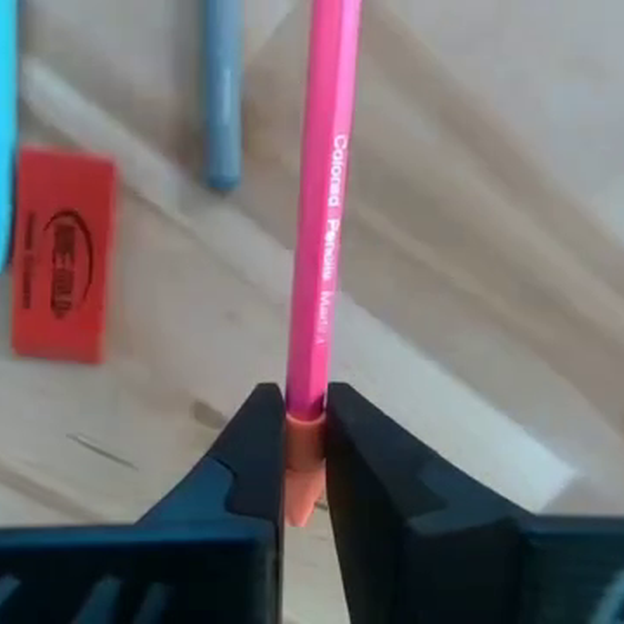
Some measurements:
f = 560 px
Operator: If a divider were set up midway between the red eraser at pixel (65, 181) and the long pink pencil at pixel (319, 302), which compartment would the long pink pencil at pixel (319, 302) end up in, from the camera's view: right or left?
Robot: right
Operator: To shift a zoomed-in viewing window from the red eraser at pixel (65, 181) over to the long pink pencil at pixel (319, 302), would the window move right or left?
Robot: right
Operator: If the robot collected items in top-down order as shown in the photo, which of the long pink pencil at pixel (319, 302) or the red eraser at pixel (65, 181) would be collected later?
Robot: the long pink pencil
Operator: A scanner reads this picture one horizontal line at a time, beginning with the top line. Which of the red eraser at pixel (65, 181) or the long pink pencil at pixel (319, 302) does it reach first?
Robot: the red eraser
